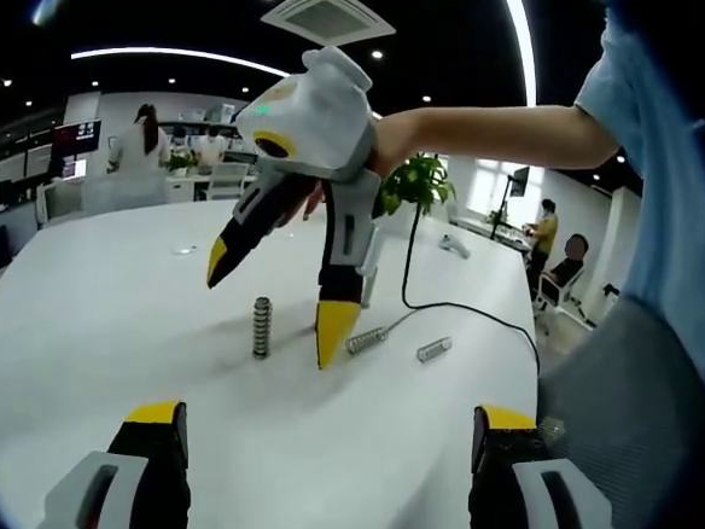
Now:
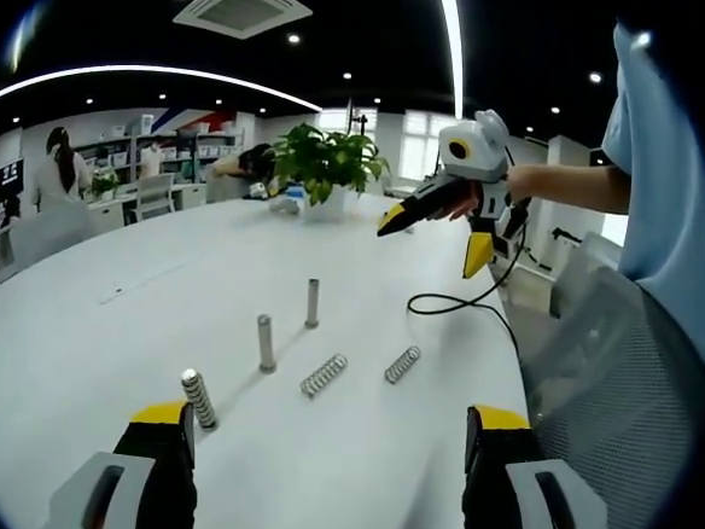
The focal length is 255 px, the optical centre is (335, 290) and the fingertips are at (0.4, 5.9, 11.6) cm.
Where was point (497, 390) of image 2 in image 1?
[510, 395]
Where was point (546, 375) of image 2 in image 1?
[559, 391]
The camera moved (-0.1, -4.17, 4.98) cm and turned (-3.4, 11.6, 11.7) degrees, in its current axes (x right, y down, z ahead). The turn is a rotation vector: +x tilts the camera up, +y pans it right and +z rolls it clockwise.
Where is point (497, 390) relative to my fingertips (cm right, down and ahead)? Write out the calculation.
Match in image 1: (510, 395)
Lens distortion: too large to triangulate
Depth: about 21.2 cm
Right of the camera: about 17.1 cm
Down from the camera: about 10.5 cm
From the fingertips = (right, down, depth) - fingertips = (17.1, 10.5, 21.2) - (0.4, 5.9, 11.6) = (16.7, 4.6, 9.6) cm
If I closed now, would that point be between the fingertips? no
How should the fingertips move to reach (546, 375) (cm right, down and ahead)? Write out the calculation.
Match in image 1: (559, 391)
Lens distortion: too large to triangulate
Depth: about 21.0 cm
Right of the camera: about 24.9 cm
Down from the camera: about 10.0 cm
From the fingertips = (right, down, depth) - fingertips = (24.9, 10.0, 21.0) - (0.4, 5.9, 11.6) = (24.5, 4.1, 9.4) cm
If I closed now, would that point be between the fingertips? no
